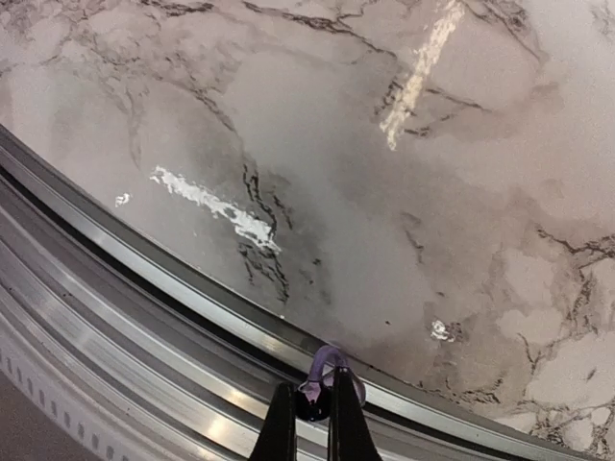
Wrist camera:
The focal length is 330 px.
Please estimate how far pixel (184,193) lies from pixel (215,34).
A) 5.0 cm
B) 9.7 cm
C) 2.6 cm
A
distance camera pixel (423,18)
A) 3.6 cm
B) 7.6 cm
B
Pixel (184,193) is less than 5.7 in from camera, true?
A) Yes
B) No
A
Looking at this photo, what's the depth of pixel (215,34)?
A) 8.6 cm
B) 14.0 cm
A
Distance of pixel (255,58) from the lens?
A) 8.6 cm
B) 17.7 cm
A
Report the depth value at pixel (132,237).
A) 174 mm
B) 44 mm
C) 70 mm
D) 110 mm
D
